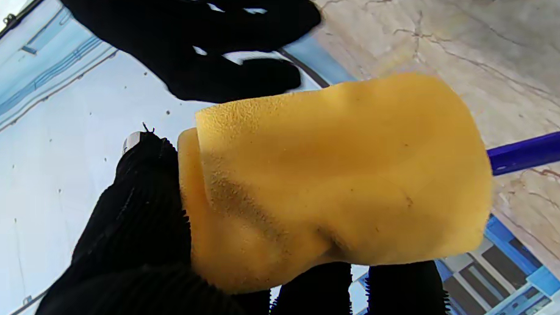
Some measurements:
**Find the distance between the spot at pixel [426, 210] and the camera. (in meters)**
0.079 m

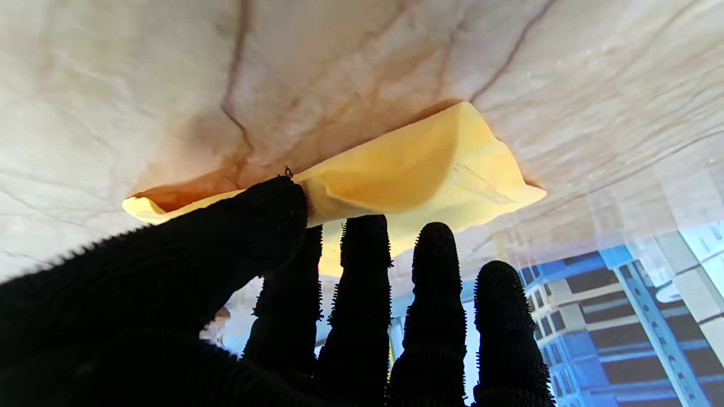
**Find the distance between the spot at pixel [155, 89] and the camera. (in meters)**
0.077 m

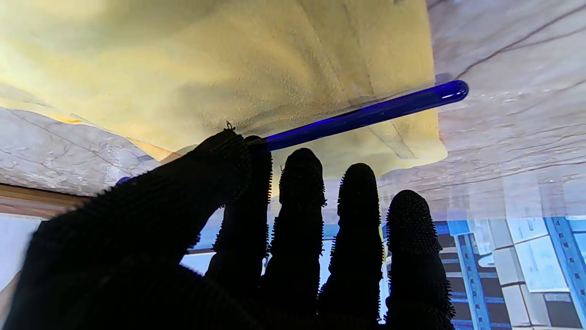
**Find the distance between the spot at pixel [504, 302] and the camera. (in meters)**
0.298 m

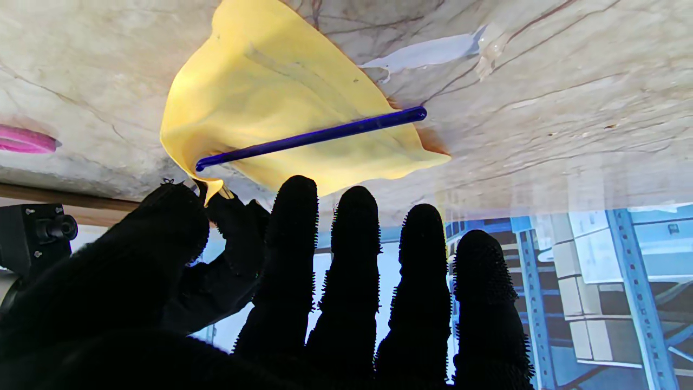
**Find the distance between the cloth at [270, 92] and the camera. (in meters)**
0.133 m

